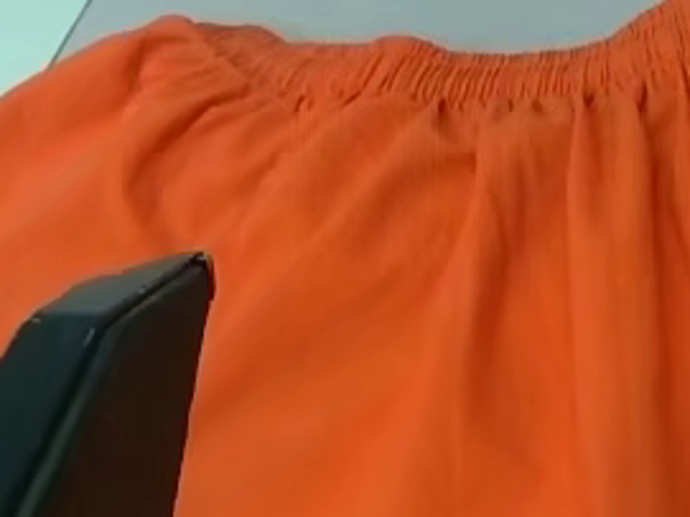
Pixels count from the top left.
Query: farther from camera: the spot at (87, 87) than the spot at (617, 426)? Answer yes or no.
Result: Yes.
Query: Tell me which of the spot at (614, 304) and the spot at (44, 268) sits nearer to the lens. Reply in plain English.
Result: Going with the spot at (614, 304).
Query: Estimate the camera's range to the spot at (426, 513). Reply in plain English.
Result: Somewhere near 245 mm.
